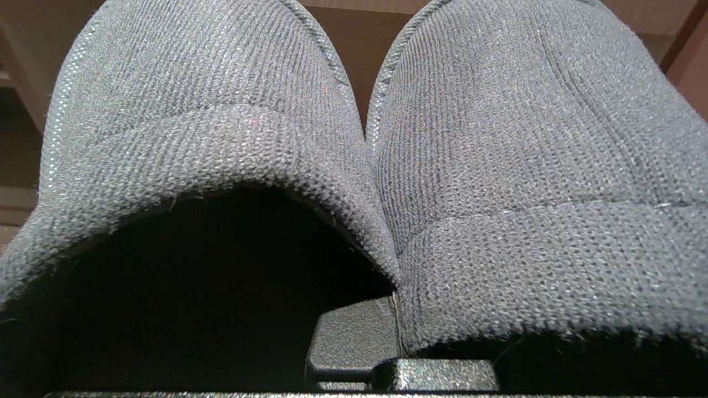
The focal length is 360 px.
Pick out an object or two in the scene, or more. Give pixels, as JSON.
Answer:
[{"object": "slippers", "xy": [498, 166]}]

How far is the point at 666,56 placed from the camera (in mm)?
584

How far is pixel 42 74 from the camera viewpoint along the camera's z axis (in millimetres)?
714
